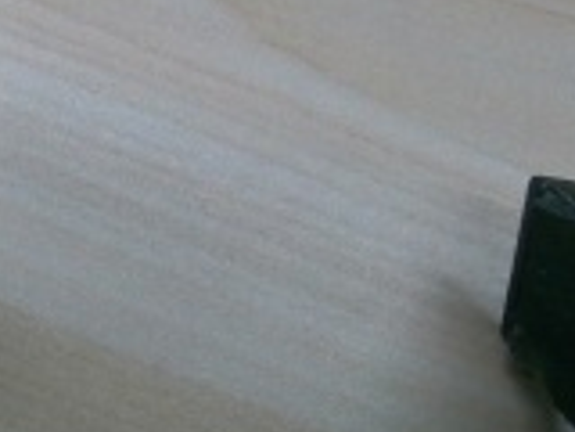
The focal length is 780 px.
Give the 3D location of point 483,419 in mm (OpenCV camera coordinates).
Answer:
(23, 25, 106)

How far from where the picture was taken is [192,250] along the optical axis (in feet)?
0.350

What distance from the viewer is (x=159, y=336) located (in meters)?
0.101

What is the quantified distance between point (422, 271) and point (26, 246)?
0.175ft

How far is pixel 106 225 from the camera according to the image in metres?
0.105

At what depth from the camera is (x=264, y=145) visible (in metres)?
0.116

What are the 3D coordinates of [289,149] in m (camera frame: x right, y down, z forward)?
(0.000, -0.010, 0.117)

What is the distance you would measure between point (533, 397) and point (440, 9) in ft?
0.203

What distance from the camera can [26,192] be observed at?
4.13 inches

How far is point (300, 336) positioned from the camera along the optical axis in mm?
105

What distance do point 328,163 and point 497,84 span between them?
31 millimetres

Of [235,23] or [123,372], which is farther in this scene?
[235,23]

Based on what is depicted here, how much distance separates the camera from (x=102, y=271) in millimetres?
103

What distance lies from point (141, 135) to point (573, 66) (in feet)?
0.225

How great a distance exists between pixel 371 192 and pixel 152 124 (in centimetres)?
3.3

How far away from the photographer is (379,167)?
0.118 meters

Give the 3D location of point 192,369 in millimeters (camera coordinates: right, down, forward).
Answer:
(-12, 19, 100)

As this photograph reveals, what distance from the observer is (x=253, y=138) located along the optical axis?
0.116 metres
